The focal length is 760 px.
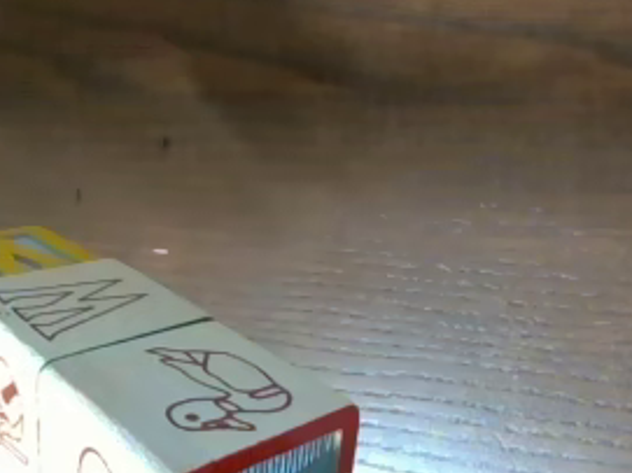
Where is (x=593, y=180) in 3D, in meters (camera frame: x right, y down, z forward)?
(0.073, -0.015, 0.201)

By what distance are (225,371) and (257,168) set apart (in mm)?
140

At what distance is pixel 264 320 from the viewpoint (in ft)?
0.765

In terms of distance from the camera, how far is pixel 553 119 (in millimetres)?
205

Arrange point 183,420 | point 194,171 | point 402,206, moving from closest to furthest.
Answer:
point 183,420 → point 402,206 → point 194,171

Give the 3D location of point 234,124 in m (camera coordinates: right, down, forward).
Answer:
(-0.026, -0.035, 0.239)

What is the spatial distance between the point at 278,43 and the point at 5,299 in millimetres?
142

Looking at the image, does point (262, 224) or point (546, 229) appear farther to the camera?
point (262, 224)

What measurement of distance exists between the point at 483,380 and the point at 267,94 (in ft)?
0.352

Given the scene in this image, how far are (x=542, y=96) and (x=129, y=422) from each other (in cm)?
15.7

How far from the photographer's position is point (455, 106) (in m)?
0.214

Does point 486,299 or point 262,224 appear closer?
point 486,299

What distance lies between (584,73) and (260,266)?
4.23 inches

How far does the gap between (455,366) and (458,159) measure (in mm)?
58

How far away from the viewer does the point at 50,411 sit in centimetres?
9.7

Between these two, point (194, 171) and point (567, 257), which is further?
point (194, 171)

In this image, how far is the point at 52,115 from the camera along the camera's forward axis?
264mm

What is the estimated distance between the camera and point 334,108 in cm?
22.7

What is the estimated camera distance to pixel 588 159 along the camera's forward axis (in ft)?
0.661

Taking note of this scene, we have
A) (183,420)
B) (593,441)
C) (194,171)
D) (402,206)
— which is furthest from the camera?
(194,171)

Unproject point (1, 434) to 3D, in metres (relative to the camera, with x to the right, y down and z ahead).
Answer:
(-0.046, 0.029, 0.108)

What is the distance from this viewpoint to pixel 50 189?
10.36 inches

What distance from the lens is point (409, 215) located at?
218 mm
